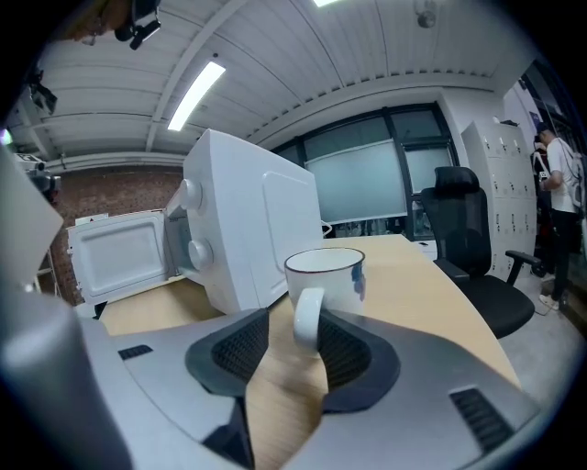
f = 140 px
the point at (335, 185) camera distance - 2.4 metres
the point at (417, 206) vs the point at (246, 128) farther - The point at (246, 128)
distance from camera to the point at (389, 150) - 1.8 metres
